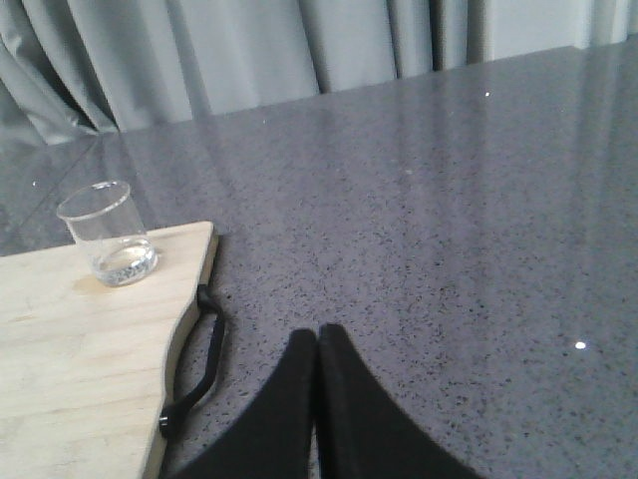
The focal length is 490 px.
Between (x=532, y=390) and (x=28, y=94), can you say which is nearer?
(x=532, y=390)

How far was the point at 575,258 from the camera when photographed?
31.3 centimetres

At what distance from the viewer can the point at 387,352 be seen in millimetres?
274

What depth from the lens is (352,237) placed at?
37.8 centimetres

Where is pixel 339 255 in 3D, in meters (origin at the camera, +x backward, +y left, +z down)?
(-0.360, -0.012, 0.020)

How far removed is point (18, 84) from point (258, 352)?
576 mm

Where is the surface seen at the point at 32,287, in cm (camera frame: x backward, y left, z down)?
(-36.4, 21.5, 4.4)

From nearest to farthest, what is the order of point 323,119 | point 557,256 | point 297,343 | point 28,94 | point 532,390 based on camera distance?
point 297,343
point 532,390
point 557,256
point 323,119
point 28,94

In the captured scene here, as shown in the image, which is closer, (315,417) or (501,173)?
(315,417)

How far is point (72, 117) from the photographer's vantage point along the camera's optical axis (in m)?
0.680

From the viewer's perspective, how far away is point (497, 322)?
0.915ft

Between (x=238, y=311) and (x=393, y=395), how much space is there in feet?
0.407

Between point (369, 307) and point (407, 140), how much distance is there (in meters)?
0.258

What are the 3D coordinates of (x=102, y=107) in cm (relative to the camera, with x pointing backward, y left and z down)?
(-68.4, 30.7, -16.9)

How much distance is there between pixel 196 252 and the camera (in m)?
0.364

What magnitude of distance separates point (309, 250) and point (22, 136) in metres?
0.549

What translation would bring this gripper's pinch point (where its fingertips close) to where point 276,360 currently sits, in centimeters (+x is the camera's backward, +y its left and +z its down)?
(-16.6, 2.8, 4.5)

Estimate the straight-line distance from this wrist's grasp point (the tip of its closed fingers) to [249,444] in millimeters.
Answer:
49

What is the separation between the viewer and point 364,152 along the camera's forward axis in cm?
50.8

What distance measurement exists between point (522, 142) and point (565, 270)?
0.195 m

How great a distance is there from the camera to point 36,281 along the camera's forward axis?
37.0 cm

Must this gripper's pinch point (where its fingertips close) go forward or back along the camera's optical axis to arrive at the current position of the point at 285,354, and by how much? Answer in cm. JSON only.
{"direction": "back", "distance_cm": 1.9}

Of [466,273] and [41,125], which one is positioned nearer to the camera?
[466,273]

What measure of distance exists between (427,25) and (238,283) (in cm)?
48.4

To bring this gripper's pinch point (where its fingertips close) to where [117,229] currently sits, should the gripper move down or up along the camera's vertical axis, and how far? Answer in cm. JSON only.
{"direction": "up", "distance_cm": 3.2}

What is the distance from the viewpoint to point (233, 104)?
704 mm

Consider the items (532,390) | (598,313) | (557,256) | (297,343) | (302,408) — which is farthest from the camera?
(557,256)
